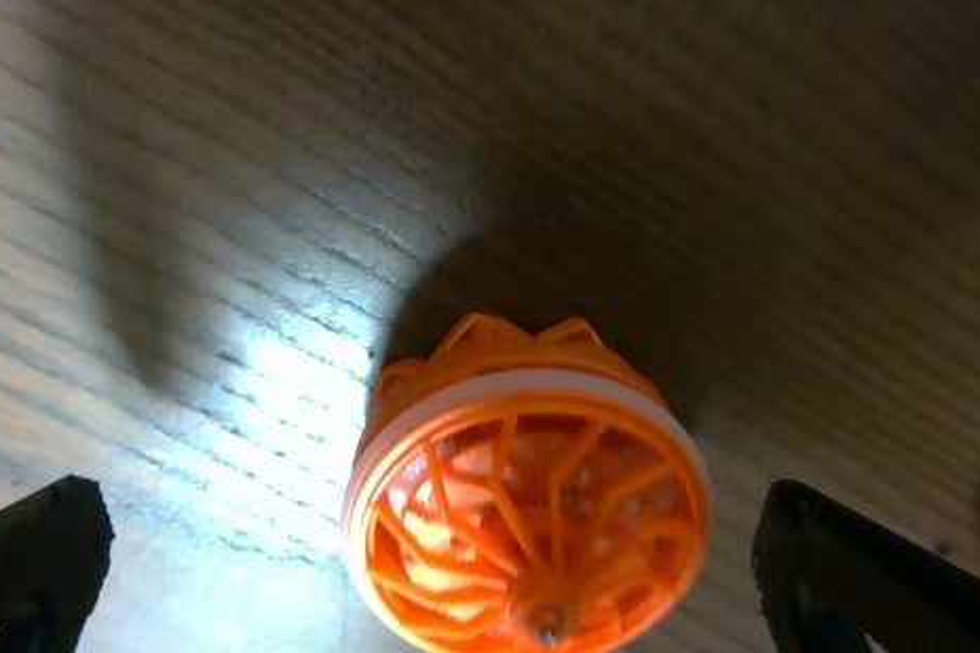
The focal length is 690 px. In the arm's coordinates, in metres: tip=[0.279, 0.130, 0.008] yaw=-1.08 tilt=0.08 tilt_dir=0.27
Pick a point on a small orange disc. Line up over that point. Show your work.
Small orange disc: pixel (526, 518)
Going straight down, the gripper lands at: (416, 516)
Gap right in the image ≈ 0.014 m
Gap up in the image ≈ 0.003 m
Image right, in the arm's axes = (cos(yaw), sin(yaw)) = (cos(-1.08), sin(-1.08)) = (0.471, -0.882)
Image up, in the arm's axes = (-sin(yaw), cos(yaw)) = (0.882, 0.471)
Move = gap right * image right + gap up * image up = 0.014 * (0.471, -0.882) + 0.003 * (0.882, 0.471) = (0.009, -0.011) m
Target = tip + move = (0.279, 0.130) + (0.009, -0.011) = (0.288, 0.119) m
Distance to move = sqrt(0.009^2 + (-0.011)^2) = 0.014 m
Lined up before moving (within 0.02 m)? 0.014 < 0.02, so yes
